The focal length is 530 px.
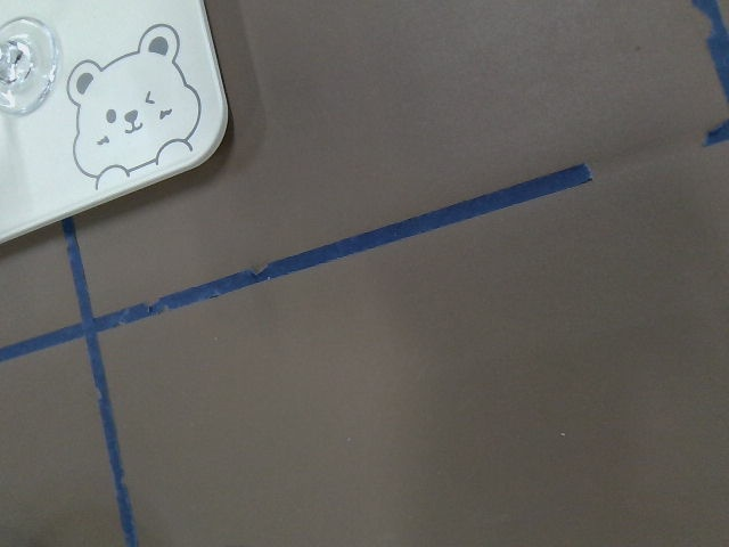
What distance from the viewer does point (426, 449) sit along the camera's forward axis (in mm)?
288

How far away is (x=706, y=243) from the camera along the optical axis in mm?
252

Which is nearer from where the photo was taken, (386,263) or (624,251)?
(624,251)

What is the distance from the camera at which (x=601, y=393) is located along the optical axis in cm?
26.3

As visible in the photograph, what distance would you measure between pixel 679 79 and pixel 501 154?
90 millimetres

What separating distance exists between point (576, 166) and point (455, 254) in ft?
0.250

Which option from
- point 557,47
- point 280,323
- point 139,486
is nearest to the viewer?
point 557,47

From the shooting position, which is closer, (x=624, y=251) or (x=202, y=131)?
(x=624, y=251)

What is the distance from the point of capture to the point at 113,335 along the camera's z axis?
13.80 inches

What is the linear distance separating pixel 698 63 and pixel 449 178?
0.429 feet

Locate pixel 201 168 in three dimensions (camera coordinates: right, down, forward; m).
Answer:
(-0.105, -0.066, 0.335)

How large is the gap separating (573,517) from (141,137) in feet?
1.114

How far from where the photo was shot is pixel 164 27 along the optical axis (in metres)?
0.345

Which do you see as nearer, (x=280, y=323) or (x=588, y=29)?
(x=588, y=29)

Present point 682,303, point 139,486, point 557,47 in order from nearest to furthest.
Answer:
point 682,303 → point 557,47 → point 139,486

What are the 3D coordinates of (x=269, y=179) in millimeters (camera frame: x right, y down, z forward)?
(-59, -56, 321)

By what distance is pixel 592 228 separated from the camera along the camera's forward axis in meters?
0.267

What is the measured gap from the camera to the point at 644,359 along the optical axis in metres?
0.258

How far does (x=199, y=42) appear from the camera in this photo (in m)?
0.335

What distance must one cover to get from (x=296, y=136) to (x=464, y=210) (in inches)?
4.36

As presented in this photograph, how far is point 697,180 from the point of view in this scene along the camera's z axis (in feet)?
0.831

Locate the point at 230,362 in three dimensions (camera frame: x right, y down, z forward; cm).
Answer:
(-8.3, 5.6, 32.4)

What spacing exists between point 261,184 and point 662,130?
8.65 inches
